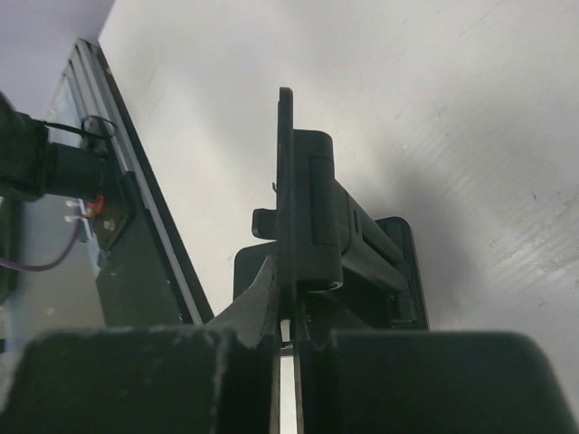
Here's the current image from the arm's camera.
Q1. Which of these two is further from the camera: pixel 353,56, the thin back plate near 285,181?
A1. pixel 353,56

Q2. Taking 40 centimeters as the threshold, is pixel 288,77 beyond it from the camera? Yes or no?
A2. no

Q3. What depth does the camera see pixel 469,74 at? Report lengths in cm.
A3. 18.7

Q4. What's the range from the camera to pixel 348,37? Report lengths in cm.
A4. 24.1

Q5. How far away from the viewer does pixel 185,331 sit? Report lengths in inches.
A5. 1.4

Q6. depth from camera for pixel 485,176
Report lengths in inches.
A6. 6.9

